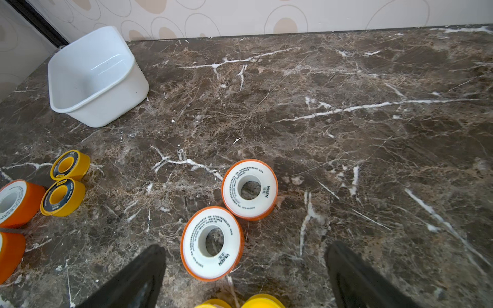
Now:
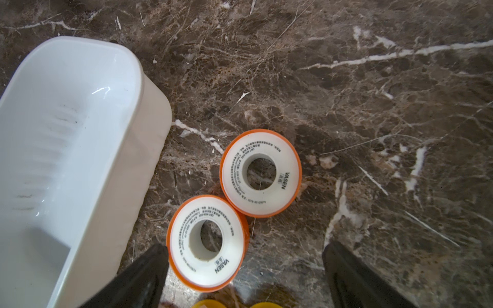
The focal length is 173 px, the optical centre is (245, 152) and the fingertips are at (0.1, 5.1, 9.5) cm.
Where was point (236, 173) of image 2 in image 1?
[233, 189]
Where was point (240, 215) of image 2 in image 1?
[237, 219]
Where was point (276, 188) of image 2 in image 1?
[262, 197]
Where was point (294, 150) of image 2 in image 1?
[272, 172]
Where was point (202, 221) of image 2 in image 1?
[209, 227]
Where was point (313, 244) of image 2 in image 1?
[292, 240]
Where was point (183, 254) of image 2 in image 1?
[193, 255]
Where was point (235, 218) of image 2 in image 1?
[233, 222]
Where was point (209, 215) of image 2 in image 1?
[213, 221]
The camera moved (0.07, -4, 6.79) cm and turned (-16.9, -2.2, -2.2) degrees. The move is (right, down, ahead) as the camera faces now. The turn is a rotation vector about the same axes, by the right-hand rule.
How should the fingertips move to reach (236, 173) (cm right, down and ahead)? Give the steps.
In image 1: (233, 189)
Lens distortion: small
With the camera's turn undone = (233, 189) rotated by (16.9, 2.2, 2.2) degrees = (239, 137)
Disparity in y = 137 - 173 = -36 px
Pixels from centre = 137 - 152 = -15 px
Depth = (focal length * move down - pixels from centre * move ahead) / disparity = (173 * (-4) - (-15) * 6.79) / (-36) = (-692 - (-101.85)) / (-36) = -590.15 / (-36) = 16.4 cm
Right of the camera: about -0.8 cm
Down from the camera: about 1.8 cm
From the fingertips = (right, down, depth) - fingertips = (-0.8, 1.8, 16.4) - (0.1, 5.1, 9.5) = (-0.9, -3.3, 6.9) cm
Between the fingers? no
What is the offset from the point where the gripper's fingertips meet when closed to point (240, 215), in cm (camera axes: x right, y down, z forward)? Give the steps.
In image 1: (237, 219)
Lens distortion: small
With the camera's turn undone = (237, 219) rotated by (16.9, 2.2, 2.2) degrees = (243, 165)
Disparity in y = 165 - 215 = -50 px
Pixels from centre = 165 - 152 = 13 px
Depth = (focal length * move down - pixels from centre * move ahead) / disparity = (173 * (-4) - 13 * 6.79) / (-50) = (-692 - 88.27) / (-50) = -780.27 / (-50) = 15.6 cm
Right of the camera: about -0.4 cm
Down from the camera: about 5.3 cm
From the fingertips = (right, down, depth) - fingertips = (-0.4, 5.3, 15.6) - (0.1, 5.1, 9.5) = (-0.5, 0.2, 6.1) cm
Between the fingers? no
